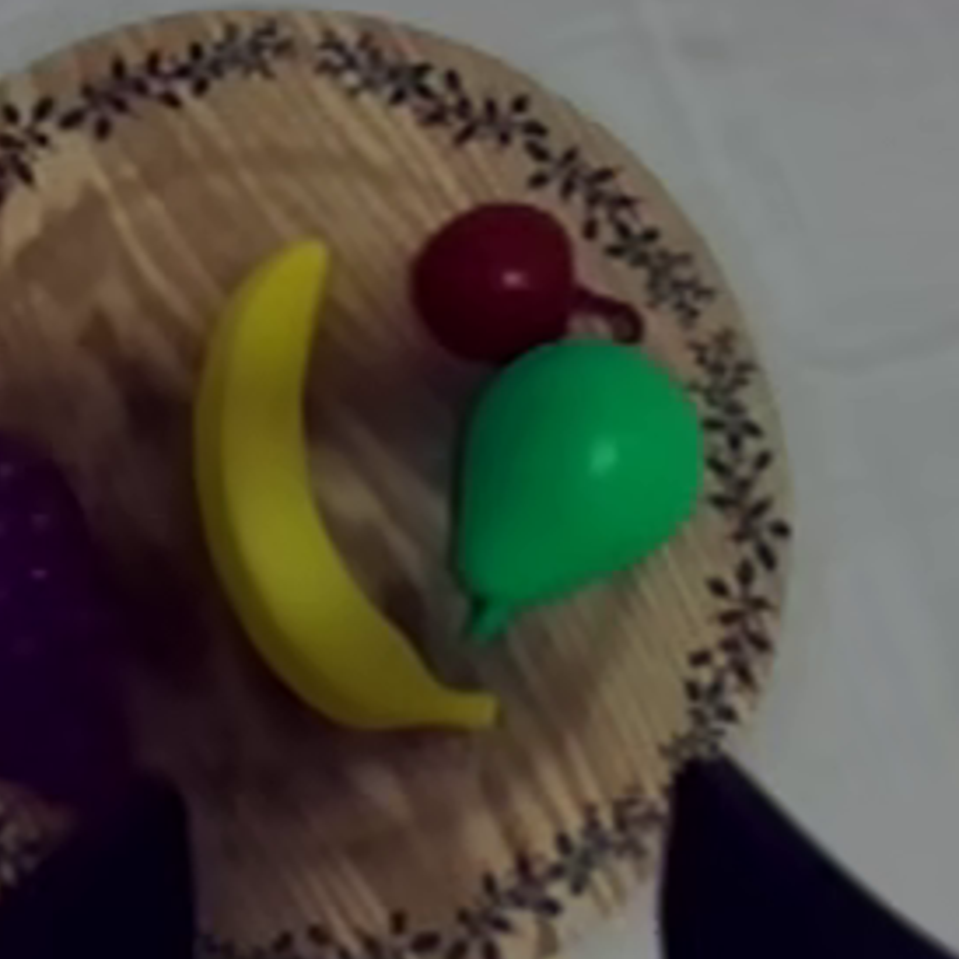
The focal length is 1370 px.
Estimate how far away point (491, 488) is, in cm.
36.6
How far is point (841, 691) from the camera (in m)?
0.427
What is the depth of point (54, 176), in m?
0.377
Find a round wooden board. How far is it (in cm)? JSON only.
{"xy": [414, 855], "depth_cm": 38.1}
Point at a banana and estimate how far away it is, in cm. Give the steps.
Pixel: (334, 649)
Opposite edges: (231, 300), (390, 727)
Apparent span = √((390 − 231)² + (727 − 300)²) = 456 px
True span ≈ 12.4 cm
Depth = focal length × true span / apparent span = 1370 × 12.4 / 456 = 37.3 cm
